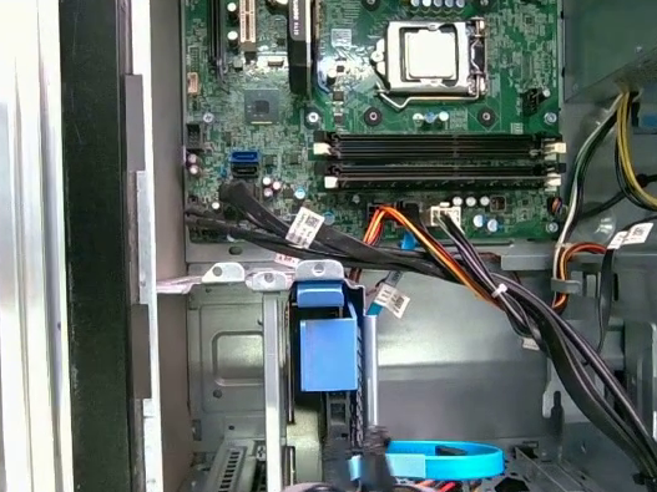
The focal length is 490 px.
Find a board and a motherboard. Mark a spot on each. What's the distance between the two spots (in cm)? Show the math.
Board: pixel (520, 28), depth ≈ 32.2 cm
Motherboard: pixel (354, 87), depth ≈ 31.7 cm
Offset across the image ≈ 11.8 cm
Depth offset = 32.2 - 31.7 = 0.5 cm
Distance = √(offset across the image² + depth offset²) = √(11.8² + 0.5²) = 11.8 cm
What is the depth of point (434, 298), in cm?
34.1
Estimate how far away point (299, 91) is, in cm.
28.5
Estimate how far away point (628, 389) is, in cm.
33.1
